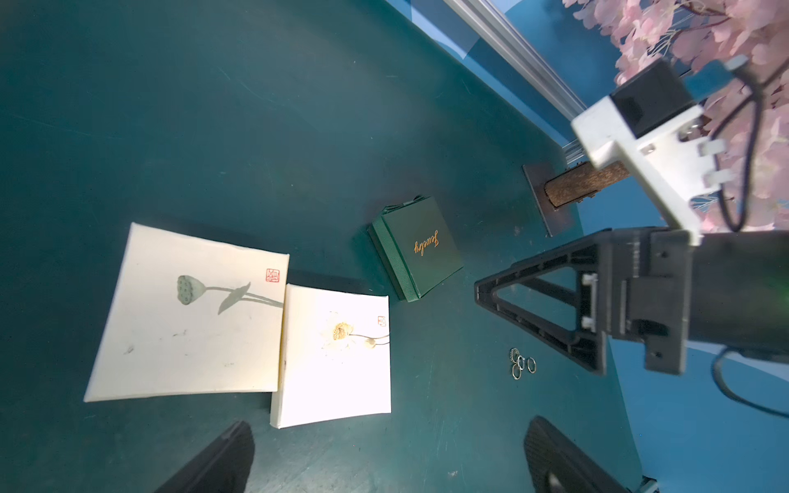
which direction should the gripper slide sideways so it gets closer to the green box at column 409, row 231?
Right
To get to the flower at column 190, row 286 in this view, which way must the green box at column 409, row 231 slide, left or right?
Left
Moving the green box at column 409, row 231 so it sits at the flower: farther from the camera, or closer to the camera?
Closer
